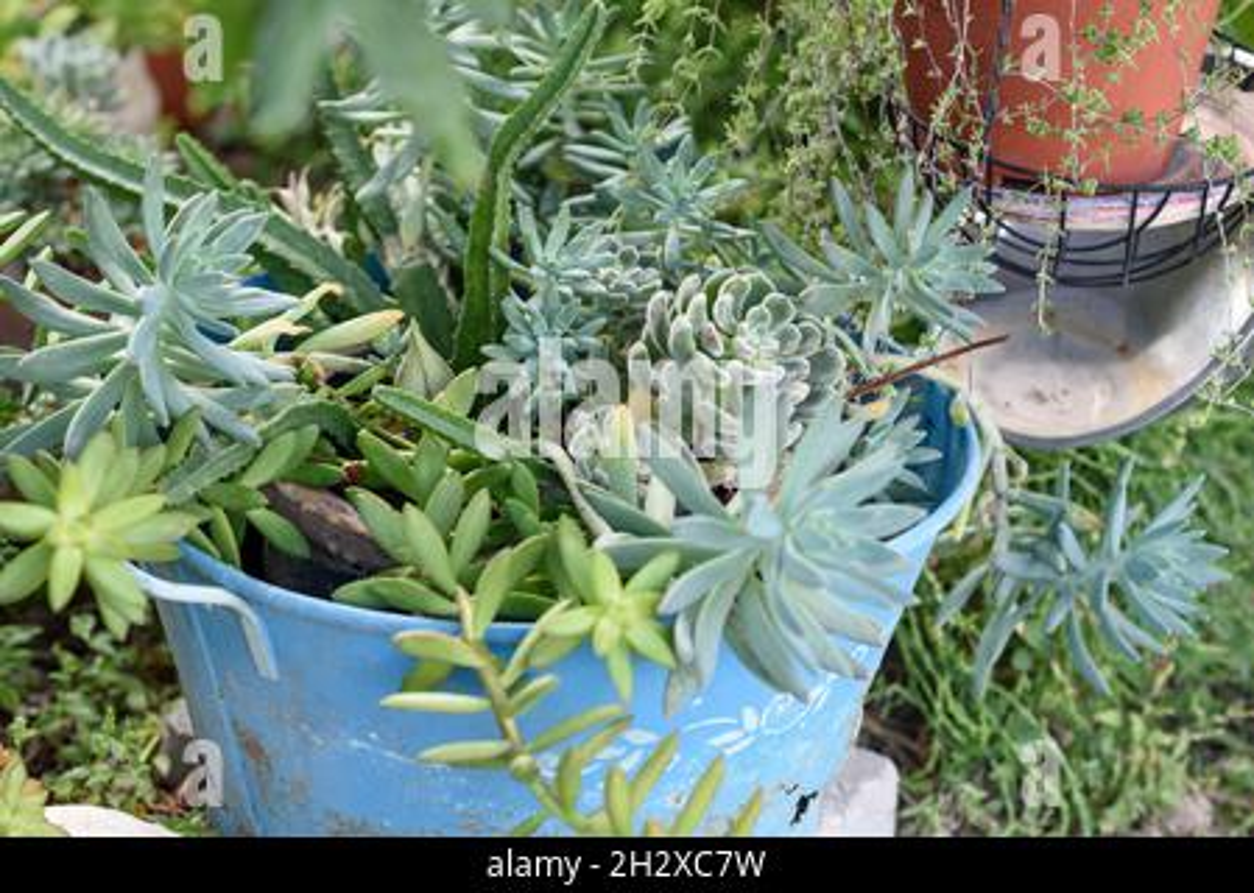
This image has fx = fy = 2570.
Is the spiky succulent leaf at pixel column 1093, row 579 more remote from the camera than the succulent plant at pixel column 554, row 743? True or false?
True.
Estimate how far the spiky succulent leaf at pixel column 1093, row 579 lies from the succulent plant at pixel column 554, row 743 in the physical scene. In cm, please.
Roughly 30.0 centimeters.
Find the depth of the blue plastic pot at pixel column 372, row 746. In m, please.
Somewhere near 1.092 meters.
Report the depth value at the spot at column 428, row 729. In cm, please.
Depth: 107.1 centimeters.
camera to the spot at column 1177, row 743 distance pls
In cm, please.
Close to 143.8 centimeters.
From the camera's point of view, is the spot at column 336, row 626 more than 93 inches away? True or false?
False.
